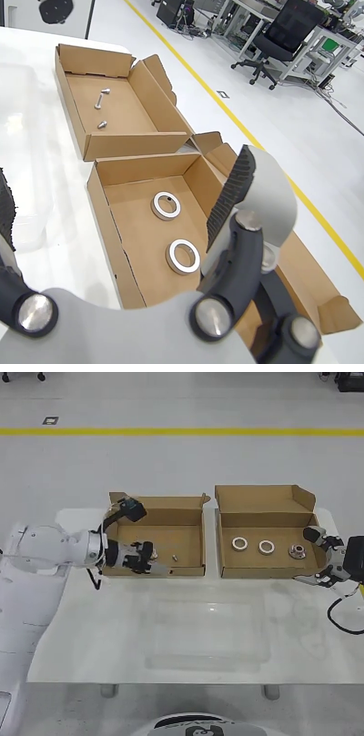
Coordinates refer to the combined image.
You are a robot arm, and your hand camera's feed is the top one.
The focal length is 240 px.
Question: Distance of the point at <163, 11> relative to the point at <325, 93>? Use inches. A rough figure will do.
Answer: 118 inches

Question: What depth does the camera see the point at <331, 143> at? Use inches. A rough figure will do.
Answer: 118 inches

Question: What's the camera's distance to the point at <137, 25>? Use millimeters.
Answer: 2898 millimeters

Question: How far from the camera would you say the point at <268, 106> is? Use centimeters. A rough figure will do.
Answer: 294 centimeters

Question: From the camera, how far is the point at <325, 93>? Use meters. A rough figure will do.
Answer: 4.23 meters

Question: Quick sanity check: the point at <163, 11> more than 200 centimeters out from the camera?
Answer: Yes

